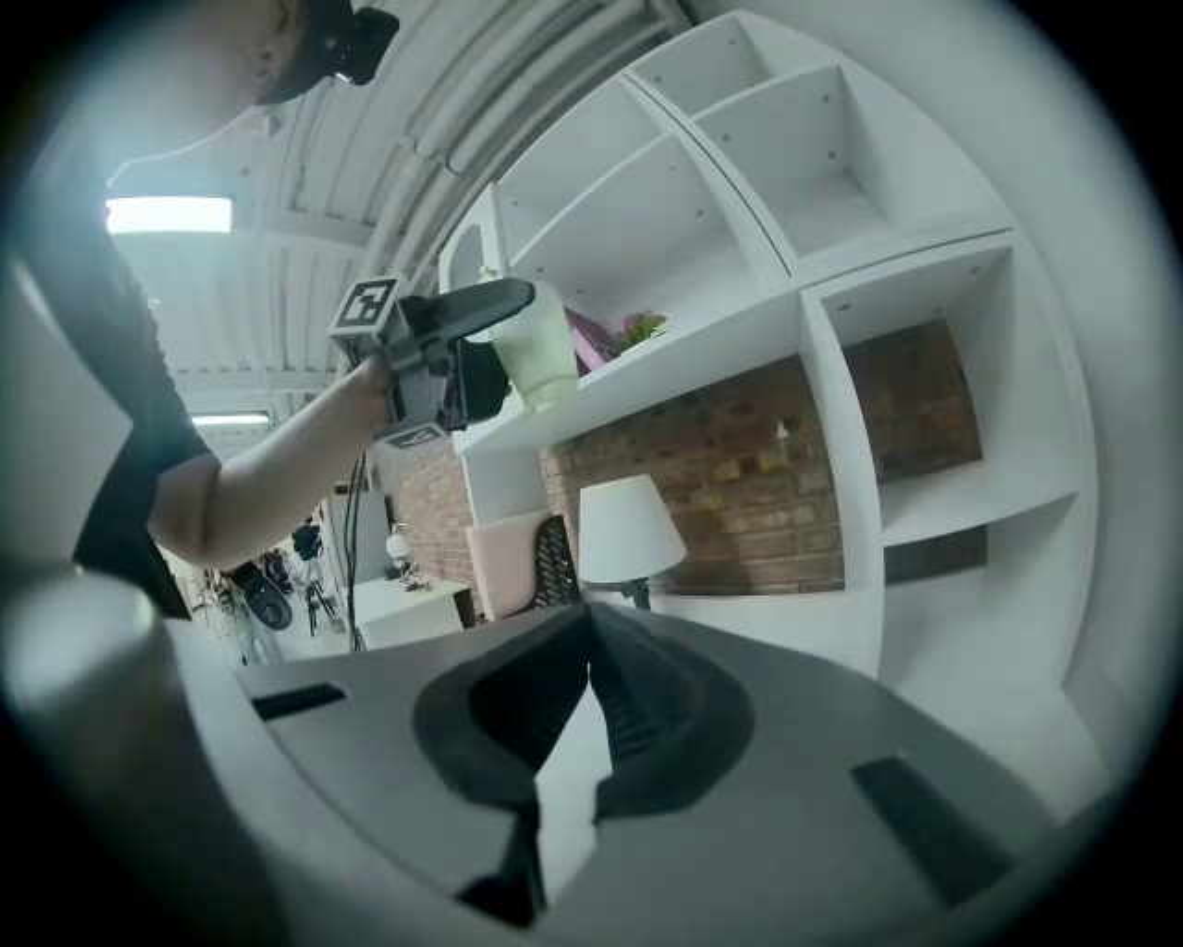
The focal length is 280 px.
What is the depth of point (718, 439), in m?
0.558
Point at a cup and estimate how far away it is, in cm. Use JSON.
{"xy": [536, 350], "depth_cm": 23.2}
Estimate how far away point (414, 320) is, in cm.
18.7
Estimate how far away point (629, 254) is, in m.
0.495
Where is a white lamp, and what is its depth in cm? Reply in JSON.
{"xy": [631, 528], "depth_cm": 45.8}
